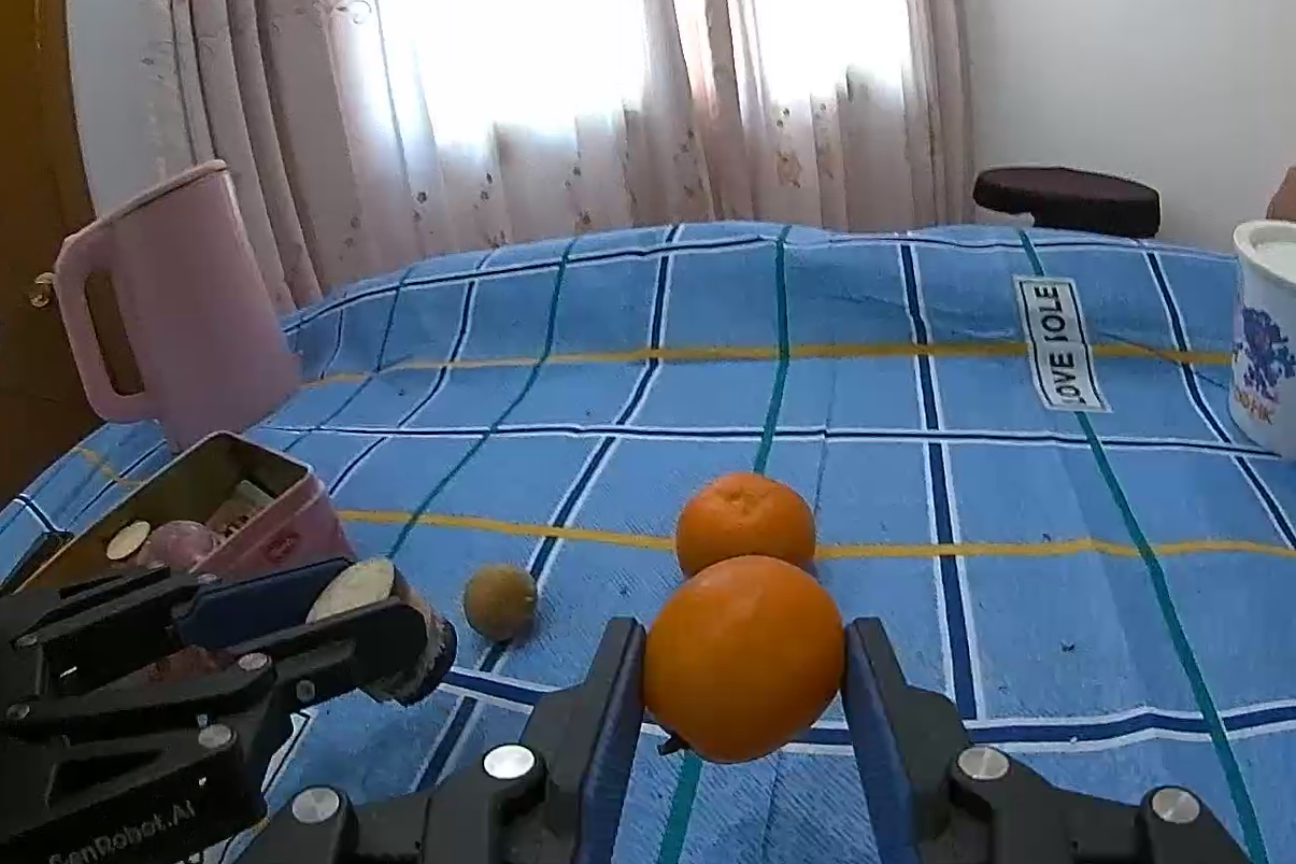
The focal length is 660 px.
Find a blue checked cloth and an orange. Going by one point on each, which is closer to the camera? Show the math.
Blue checked cloth: at (1140, 600), depth: about 18.9 cm
Orange: at (745, 645), depth: about 10.6 cm
Compare the depths: 10.6 < 18.9
Closer: orange
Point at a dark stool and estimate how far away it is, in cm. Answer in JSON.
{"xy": [1063, 198], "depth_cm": 164.5}
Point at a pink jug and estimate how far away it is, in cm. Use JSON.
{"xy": [208, 343], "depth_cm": 38.6}
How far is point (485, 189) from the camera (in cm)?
111.7
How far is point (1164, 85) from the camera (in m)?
1.62
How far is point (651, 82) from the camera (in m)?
1.26
